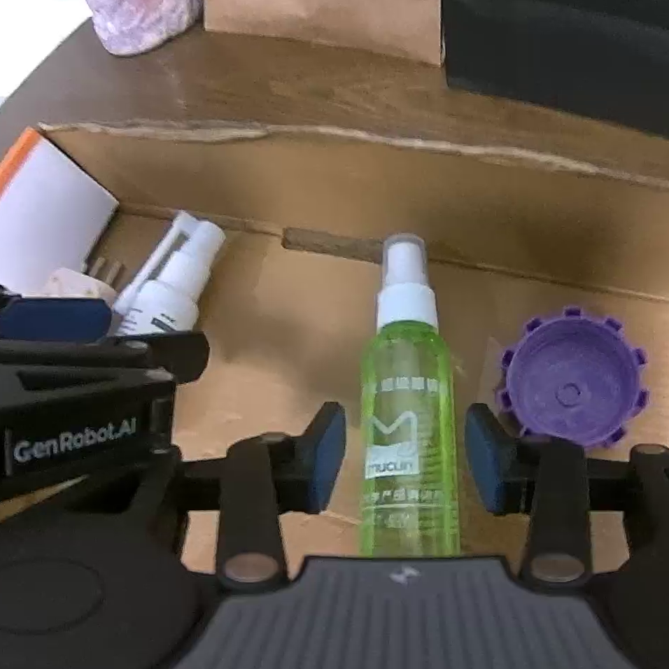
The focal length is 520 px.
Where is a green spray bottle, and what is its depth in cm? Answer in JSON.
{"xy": [411, 442], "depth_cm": 12.6}
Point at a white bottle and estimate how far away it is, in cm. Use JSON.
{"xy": [166, 304], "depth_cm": 20.3}
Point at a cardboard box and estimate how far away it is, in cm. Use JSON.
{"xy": [527, 234], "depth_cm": 19.5}
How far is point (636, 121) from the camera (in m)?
0.258
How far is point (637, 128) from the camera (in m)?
0.262
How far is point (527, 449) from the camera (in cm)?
9.8
